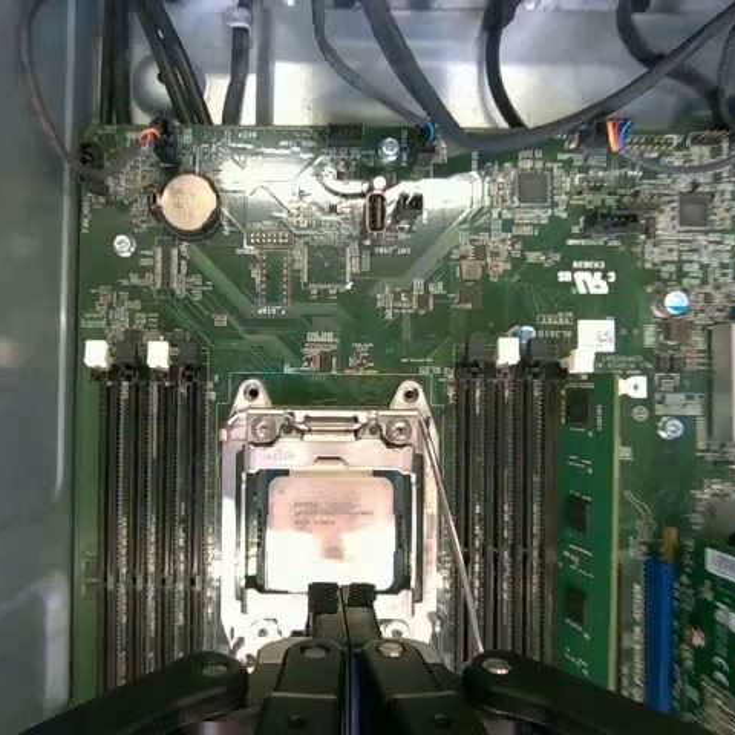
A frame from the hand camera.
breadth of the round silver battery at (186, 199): 2cm.
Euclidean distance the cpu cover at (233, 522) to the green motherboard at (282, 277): 9cm.
